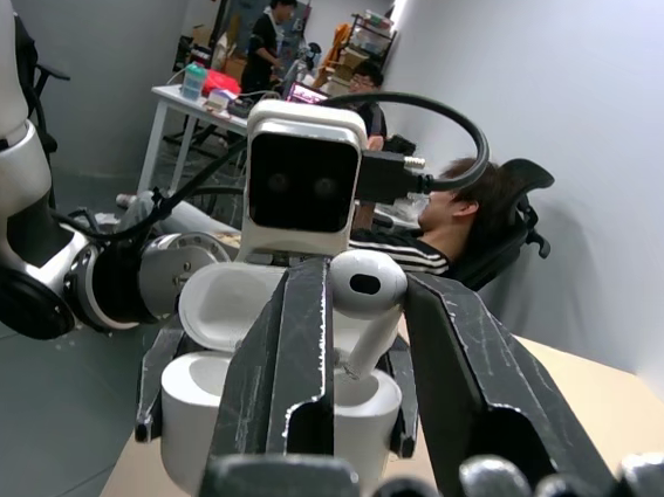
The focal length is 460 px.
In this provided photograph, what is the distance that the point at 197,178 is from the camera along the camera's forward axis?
256 mm

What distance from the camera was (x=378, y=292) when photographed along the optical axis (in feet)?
0.331

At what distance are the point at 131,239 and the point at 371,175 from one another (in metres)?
0.176

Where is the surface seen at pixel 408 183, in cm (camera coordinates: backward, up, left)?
(-18.9, 2.7, -3.1)

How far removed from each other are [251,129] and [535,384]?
13.7cm

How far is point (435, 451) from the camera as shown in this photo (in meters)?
0.073

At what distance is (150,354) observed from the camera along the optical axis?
0.138 meters

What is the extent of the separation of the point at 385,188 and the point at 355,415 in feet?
0.339

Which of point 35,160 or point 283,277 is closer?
point 283,277

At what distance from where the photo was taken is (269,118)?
0.554 ft

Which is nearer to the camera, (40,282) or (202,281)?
(202,281)

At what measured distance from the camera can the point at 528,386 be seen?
2.40 inches

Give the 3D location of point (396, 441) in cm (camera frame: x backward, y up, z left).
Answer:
(-11.9, -5.0, -1.7)

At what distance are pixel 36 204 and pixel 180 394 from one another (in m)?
0.245

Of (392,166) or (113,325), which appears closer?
(392,166)

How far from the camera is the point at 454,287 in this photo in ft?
0.271

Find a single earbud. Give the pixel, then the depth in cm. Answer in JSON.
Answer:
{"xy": [367, 287], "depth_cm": 10.1}

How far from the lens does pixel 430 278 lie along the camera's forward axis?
8.9 centimetres
